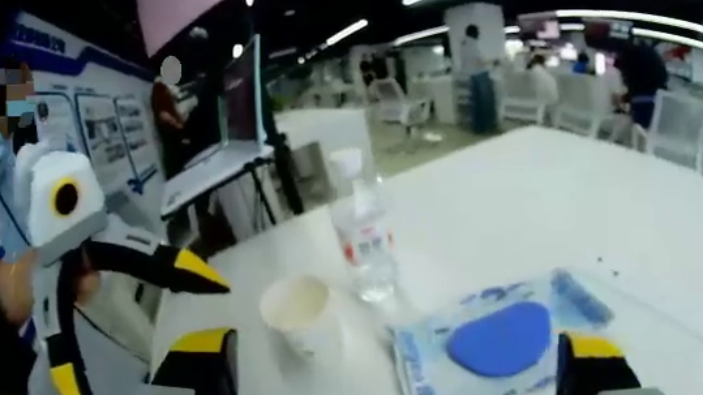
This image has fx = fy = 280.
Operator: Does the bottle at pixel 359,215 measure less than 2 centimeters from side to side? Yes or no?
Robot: No.
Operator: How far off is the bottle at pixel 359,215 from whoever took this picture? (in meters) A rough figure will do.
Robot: 0.26 meters, roughly.
